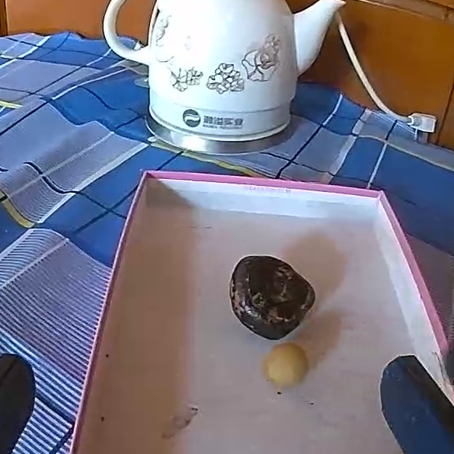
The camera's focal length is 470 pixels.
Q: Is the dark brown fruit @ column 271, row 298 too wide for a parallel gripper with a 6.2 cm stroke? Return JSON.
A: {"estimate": false}
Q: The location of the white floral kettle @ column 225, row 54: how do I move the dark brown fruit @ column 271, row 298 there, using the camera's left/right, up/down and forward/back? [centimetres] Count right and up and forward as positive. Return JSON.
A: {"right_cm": -2.0, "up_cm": 18.9, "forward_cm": 13.1}
